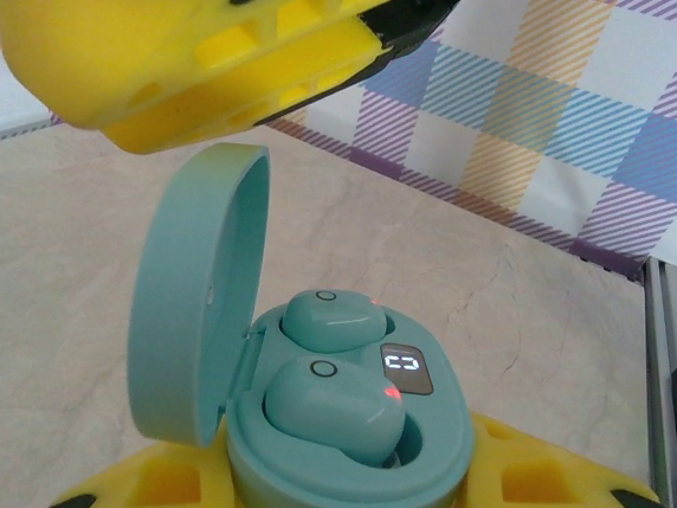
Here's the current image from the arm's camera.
what's the gap in depth from the open charging case at (416, 445) to the surface at (57, 492)
[inches] Reply in plain English.

Roughly 7.4 inches farther from the camera.

Please report the distance between the lens and the surface at (619, 24). [inches] Reply in plain English.

It's roughly 19.8 inches from the lens.

Tell me the distance between the open charging case at (416, 445) and the surface at (438, 283). [inches] Reply in plain English.

They're about 16.1 inches apart.

